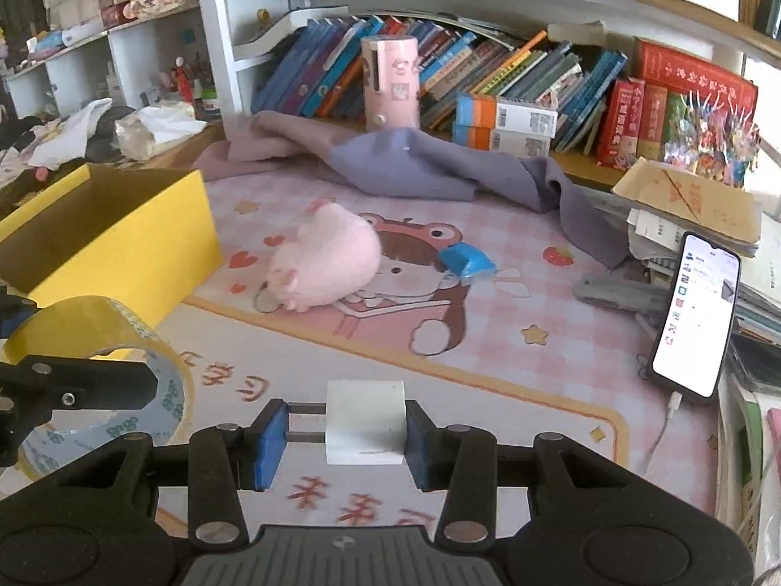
> The arm must reach the pink plush toy @ column 334, row 255, starting from the phone @ column 692, row 342; which direction across the image is that, right or left?
Left.
> Would the left-right distance between the phone @ column 692, row 342 and the pink plush toy @ column 334, row 255 start shrinking if the phone @ column 692, row 342 rolled toward the left of the picture?
Yes.
